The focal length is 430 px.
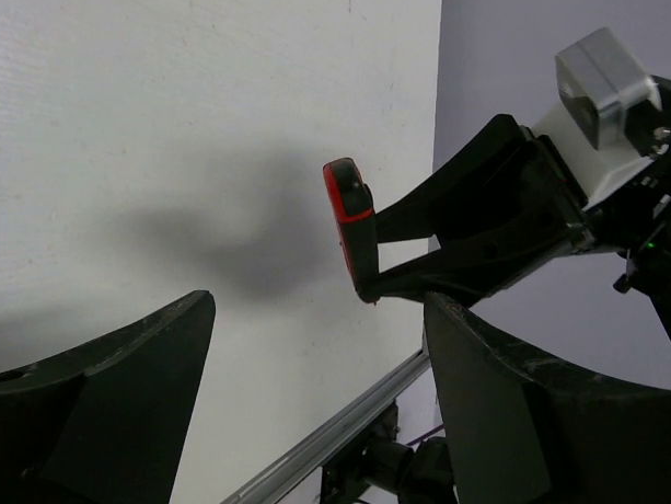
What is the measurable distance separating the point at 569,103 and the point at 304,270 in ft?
0.933

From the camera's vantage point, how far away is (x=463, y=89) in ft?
2.412

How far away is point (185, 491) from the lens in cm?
33.6

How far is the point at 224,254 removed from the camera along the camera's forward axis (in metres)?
0.345

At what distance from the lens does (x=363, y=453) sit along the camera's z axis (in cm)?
57.2

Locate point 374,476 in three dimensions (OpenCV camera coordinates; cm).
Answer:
(5.1, 29.1, 55.5)

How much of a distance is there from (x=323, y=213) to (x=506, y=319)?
458 mm

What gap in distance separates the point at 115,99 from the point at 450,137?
0.615 meters

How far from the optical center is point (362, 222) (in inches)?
8.02

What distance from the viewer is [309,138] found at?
421 mm

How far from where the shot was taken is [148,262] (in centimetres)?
28.7

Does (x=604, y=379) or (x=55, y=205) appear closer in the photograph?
(x=604, y=379)

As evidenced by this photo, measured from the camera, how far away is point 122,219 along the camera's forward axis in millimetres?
268

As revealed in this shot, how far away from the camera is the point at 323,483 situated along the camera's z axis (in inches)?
19.91

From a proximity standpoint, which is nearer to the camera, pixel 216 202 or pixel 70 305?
pixel 70 305

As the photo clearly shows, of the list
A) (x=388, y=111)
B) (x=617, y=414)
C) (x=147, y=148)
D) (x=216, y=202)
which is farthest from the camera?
(x=388, y=111)

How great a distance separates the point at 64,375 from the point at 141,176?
0.744 ft

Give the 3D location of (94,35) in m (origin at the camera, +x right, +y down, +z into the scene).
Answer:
(-0.137, -0.123, 0.242)

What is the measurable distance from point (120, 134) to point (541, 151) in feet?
0.814

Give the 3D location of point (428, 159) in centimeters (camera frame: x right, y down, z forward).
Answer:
(14.8, -14.8, 68.8)

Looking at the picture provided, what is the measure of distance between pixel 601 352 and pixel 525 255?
22.52 inches

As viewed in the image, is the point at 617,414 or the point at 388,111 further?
the point at 388,111

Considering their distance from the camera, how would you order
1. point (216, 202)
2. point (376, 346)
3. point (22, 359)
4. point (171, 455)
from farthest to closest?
point (376, 346), point (216, 202), point (22, 359), point (171, 455)
